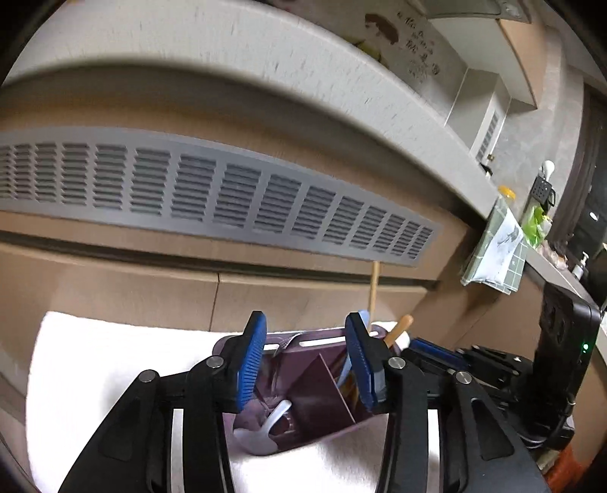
what depth is the surface at 401,288 at
Measure in millimetres.
About 386 mm.
What is the direct line distance between the purple caddy at 323,383 and the surface at 215,108 in millimetres?
About 240 mm.
checking depth order, the purple caddy at 323,383 or the surface at 121,160 nearer the camera?
The surface at 121,160.
Give the depth of the surface at 215,108 relative to the camera. Measure in millimetres.
About 135 mm.
Is the surface at 414,179 located more distant from the camera compared to the surface at 270,176?
Yes.
Quick sanity check: the surface at 307,354 more than 100 mm out from the camera?
Yes.
Camera-to-surface at 230,204 range in millimetres?
About 187 mm.
